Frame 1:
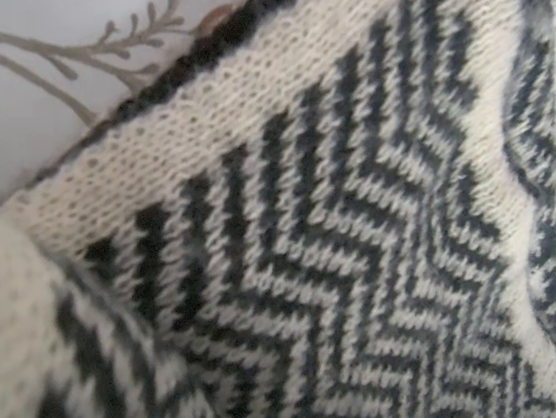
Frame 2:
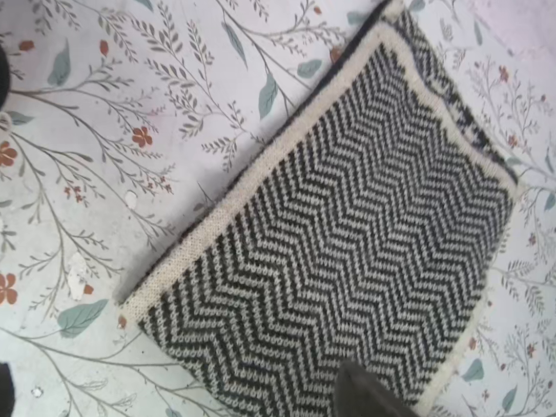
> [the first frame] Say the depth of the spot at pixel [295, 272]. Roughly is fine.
About 4 inches
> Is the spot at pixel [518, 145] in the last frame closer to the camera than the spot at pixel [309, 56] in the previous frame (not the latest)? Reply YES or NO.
NO
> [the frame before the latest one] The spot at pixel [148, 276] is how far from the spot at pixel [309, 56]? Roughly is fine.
About 2 inches
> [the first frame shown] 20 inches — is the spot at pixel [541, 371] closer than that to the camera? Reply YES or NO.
YES
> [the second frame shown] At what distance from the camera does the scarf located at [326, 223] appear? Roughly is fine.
About 12 inches
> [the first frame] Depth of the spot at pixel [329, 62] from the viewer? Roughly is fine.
About 4 inches
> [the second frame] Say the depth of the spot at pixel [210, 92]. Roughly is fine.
About 10 inches
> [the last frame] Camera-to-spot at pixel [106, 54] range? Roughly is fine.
About 8 inches
